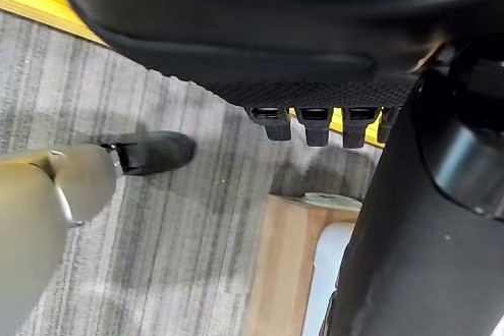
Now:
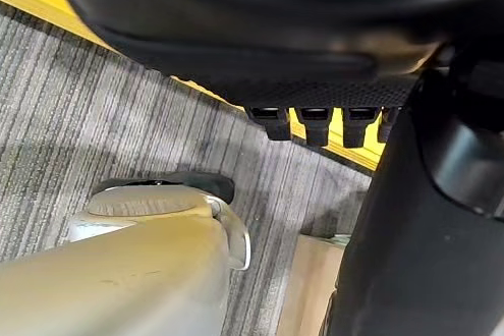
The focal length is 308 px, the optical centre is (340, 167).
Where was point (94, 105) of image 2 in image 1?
[45, 76]
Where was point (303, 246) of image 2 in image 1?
[274, 207]
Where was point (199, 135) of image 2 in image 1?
[153, 100]
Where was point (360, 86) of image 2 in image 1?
on the gripper
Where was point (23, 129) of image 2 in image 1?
out of view
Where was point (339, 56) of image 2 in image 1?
on the gripper
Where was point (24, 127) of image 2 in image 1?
out of view
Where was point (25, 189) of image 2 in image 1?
out of view
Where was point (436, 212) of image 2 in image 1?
on the gripper
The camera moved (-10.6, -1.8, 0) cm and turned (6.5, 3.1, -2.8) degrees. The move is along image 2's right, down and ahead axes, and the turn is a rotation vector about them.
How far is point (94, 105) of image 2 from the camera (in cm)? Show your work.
Match in image 1: (45, 76)
Lens distortion: small
Without the rotation = (45, 76) rotated by (-6.5, -3.1, 2.8) degrees = (25, 94)
Shift in x = 25 - 94 = -69 px
Pixels from centre = 25 - 340 = -315 px
Depth = (focal length · move right - pixels from centre · move ahead) / shift = (308 · (-10.6) - (-315) · 0) / (-69) = (-3264.8 - 0) / (-69) = -3264.8 / (-69) = 47.3 cm
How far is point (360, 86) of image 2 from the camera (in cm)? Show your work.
Match in image 1: it moves with the camera, so can't triangulate
Depth ≈ 8.2 cm
